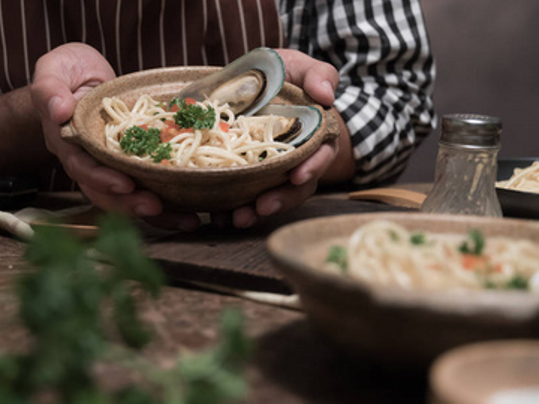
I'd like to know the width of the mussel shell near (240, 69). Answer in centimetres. Best guess: 4.5 cm.
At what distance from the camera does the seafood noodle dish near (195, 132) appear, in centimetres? Around 82.2 cm.
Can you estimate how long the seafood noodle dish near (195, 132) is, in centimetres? Maybe 14.7 cm.
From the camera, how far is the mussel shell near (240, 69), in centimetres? I'd say 86.2 cm.
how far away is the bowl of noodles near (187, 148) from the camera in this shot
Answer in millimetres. It's roughly 823 mm from the lens.
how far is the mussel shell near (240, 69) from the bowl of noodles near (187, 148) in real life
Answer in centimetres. Roughly 8.5 cm.
